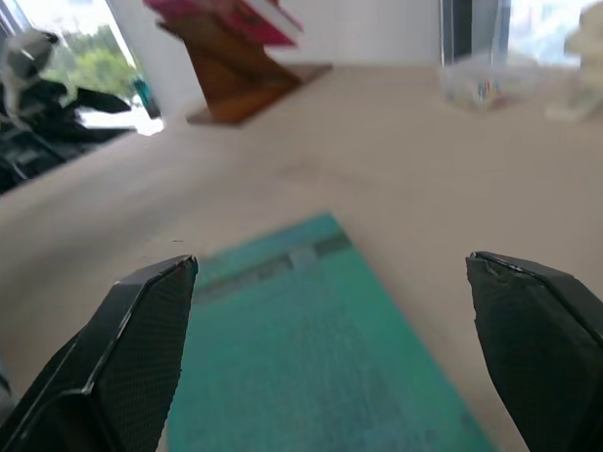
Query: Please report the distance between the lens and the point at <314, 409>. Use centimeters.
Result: 21.2 cm
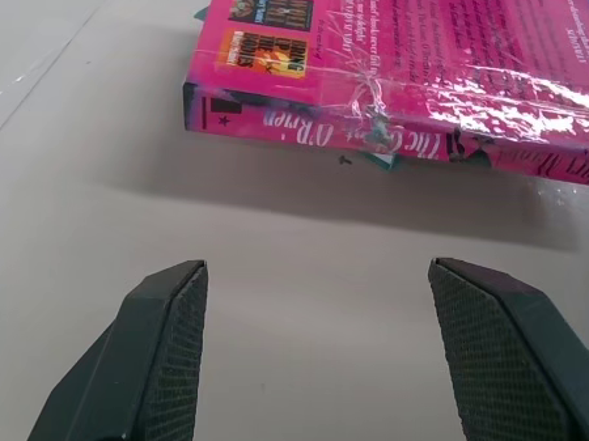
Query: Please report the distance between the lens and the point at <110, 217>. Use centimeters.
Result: 24.7 cm
